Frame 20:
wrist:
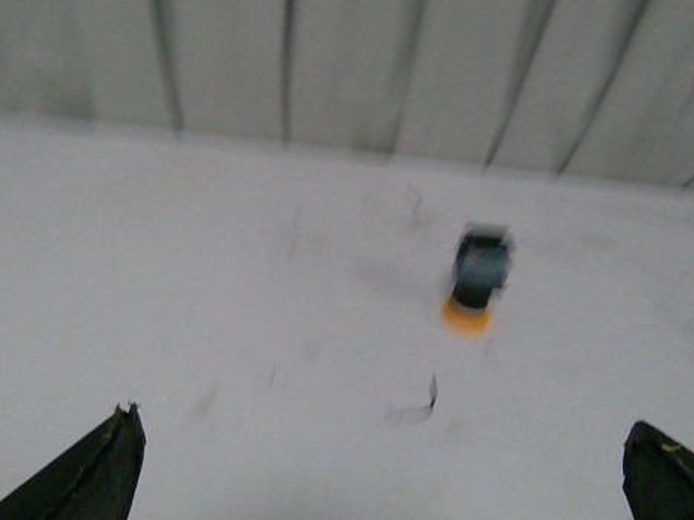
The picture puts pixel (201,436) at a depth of 0.362 metres.
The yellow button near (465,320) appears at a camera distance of 0.461 metres.
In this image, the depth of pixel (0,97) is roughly 0.646 metres.
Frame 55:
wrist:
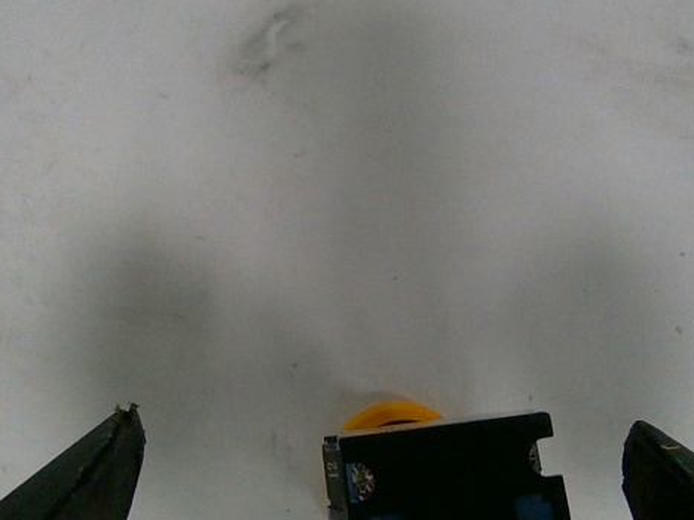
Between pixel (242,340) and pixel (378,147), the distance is 0.071 metres.
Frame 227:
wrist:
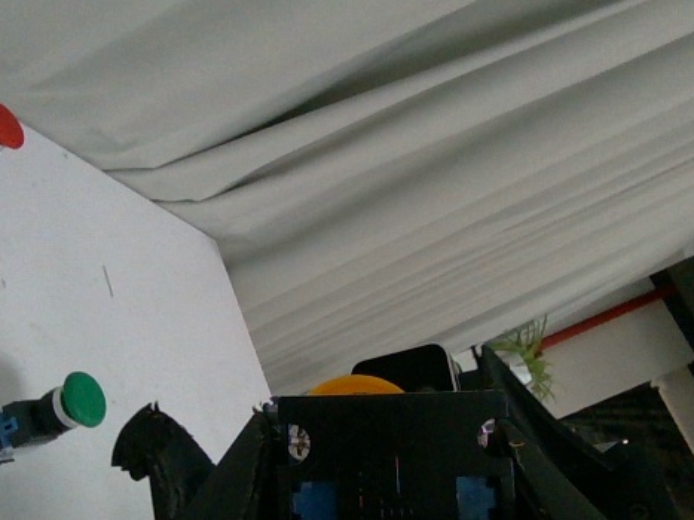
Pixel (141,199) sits 0.774 metres from the camera.
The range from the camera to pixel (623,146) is 1.122 metres.
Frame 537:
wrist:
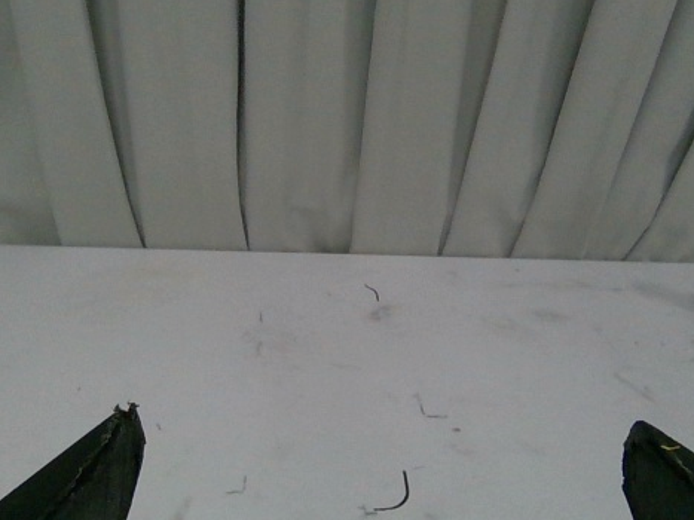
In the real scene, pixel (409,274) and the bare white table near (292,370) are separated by 0.218 metres, point to point.
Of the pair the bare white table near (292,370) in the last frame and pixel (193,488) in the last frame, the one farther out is the bare white table near (292,370) in the last frame.
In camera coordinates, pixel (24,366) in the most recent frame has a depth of 0.493 metres.
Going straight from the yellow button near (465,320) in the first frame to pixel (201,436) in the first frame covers 0.218 metres.
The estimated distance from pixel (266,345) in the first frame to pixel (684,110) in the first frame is 0.490 metres.
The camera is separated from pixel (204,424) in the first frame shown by 0.369 metres.
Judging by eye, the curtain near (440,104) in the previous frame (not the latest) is 0.803 metres from the camera.
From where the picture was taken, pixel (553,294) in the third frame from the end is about 0.172 metres away.
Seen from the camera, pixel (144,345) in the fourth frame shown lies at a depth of 0.531 metres.
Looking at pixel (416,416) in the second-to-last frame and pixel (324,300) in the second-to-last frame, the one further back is pixel (324,300) in the second-to-last frame.
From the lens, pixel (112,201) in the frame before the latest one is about 0.696 metres away.
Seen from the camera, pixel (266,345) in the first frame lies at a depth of 0.431 metres.
